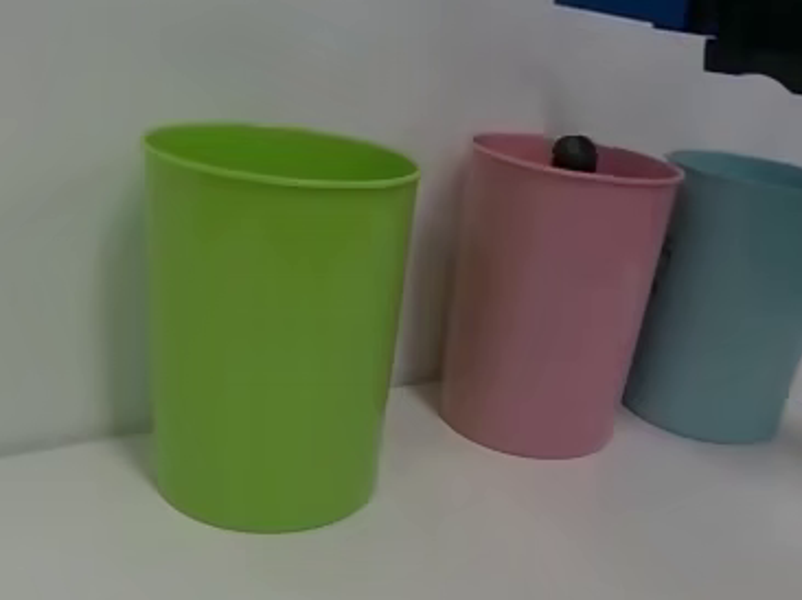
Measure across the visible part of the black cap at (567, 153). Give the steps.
True size: about 3.1 cm
Endpoints: (551, 153), (597, 153)
Size in the image = 597 - 551 = 46 px
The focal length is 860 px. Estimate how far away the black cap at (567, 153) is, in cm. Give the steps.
Distance = focal length * true size / size in the image = 860 * 3.1 / 46 = 58.0 cm
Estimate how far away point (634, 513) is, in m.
0.585
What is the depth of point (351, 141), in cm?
53.8
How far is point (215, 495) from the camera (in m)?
0.498
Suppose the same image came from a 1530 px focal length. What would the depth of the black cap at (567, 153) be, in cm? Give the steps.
Distance = focal length * true size / size in the image = 1530 * 3.1 / 46 = 103.1 cm
